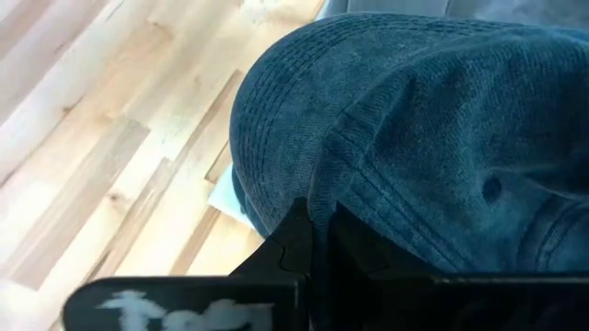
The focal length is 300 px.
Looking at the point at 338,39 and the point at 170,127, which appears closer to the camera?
the point at 338,39

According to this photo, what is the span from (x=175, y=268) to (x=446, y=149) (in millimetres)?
356

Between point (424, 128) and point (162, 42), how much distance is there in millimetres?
392

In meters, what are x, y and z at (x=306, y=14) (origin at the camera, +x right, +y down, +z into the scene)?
(0.020, -0.233, 0.465)

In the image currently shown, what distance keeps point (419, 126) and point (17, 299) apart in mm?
437

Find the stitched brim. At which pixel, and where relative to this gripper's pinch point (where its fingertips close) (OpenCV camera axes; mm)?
[271,110], offset (-19, -40, 12)

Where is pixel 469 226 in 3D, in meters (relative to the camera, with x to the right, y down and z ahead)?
(0.071, 0.025, 0.120)

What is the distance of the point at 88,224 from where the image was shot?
35.0cm

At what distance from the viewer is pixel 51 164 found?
0.346m

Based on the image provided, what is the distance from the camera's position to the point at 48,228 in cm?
33.8

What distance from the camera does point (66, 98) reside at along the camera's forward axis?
14.11 inches

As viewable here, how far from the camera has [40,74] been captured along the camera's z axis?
35.3cm

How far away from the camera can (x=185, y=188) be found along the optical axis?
38.5cm

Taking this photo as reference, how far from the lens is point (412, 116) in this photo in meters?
0.113

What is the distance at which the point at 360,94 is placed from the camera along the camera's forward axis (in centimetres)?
11.0

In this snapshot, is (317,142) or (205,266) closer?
(317,142)

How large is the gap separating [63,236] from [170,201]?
0.399 ft

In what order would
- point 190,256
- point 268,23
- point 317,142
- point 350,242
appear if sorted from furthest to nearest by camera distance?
1. point 268,23
2. point 190,256
3. point 317,142
4. point 350,242
